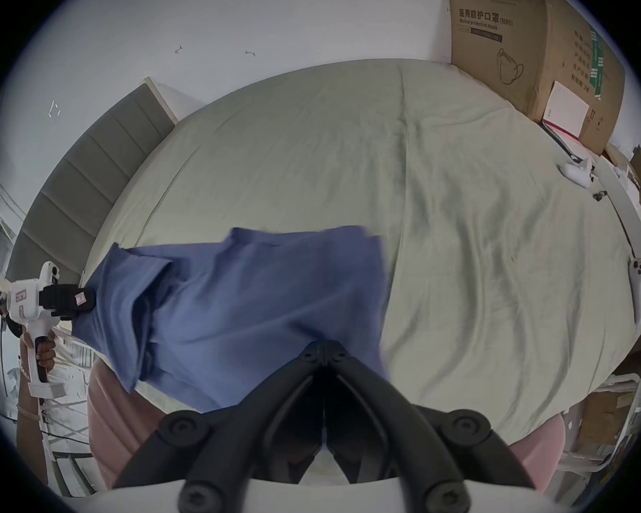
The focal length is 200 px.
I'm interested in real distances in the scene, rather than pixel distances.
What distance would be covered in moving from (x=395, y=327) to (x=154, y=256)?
0.356m

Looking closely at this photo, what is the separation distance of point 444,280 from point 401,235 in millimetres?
60

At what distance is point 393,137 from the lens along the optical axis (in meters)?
0.266

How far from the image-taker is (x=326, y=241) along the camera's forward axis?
19.6 centimetres

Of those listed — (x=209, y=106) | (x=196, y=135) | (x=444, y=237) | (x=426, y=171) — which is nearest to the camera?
(x=444, y=237)

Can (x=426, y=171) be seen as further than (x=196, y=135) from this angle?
No

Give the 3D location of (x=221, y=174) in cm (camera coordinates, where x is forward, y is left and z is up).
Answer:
(32.2, 17.9, 14.7)

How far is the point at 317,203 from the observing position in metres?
0.233

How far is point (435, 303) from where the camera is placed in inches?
6.12

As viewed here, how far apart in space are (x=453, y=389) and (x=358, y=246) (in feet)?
0.506

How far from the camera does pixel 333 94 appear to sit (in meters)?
0.395

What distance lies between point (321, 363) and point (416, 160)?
0.264 metres

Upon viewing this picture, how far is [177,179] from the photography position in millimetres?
376

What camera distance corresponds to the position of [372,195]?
220 mm

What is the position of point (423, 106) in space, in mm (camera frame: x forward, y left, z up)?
(304, -208, 304)

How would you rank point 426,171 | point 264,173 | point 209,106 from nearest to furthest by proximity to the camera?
point 426,171
point 264,173
point 209,106

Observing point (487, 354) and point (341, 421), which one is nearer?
point (341, 421)

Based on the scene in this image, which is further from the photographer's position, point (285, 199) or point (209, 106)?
point (209, 106)

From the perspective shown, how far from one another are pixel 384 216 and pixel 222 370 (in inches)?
8.94

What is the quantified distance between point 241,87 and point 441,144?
40.44 inches

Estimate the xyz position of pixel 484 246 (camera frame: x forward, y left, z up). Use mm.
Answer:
(164, -166, 10)

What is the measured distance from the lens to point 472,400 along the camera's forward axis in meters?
0.109

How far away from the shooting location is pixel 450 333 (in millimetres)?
141
